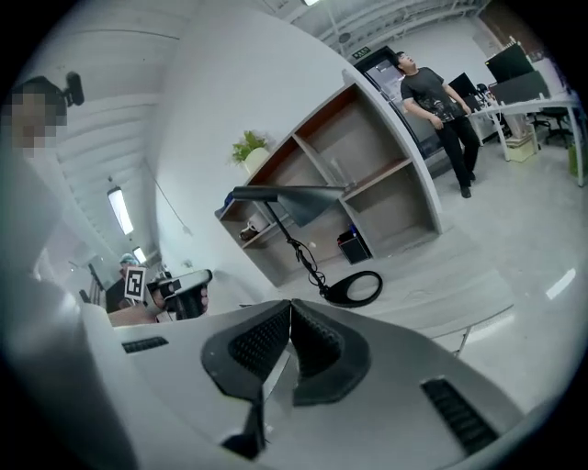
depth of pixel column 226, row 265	1337 millimeters
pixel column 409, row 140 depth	357 millimeters
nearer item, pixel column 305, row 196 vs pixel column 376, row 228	Pixel column 305, row 196
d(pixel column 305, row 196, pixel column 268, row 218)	338 millimeters
